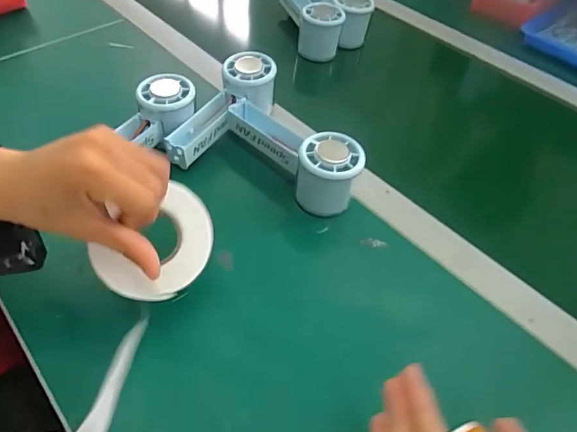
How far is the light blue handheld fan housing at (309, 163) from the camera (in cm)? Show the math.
Opposite edges: (228, 119), (365, 166)
Physical size ≈ 14.1 cm
Size in pixels = √((365 - 228)² + (166 - 119)²) = 145 px
Focal length ≈ 430 px
Depth = focal length · physical size / size in pixels = 430 · 14.1 / 145 = 41.8 cm
